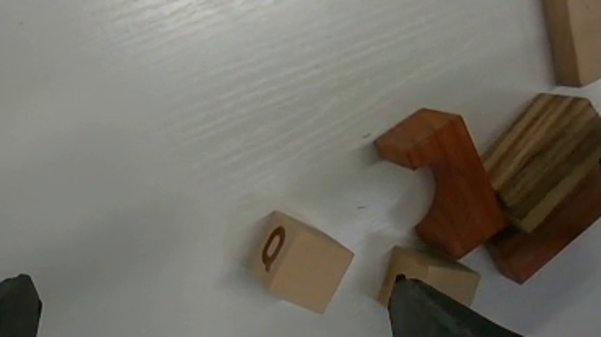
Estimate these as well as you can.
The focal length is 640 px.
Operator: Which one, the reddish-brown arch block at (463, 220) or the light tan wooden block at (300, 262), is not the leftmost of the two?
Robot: The reddish-brown arch block
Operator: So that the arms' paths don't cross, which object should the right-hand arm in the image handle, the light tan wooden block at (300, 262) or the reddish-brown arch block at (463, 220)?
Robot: The reddish-brown arch block
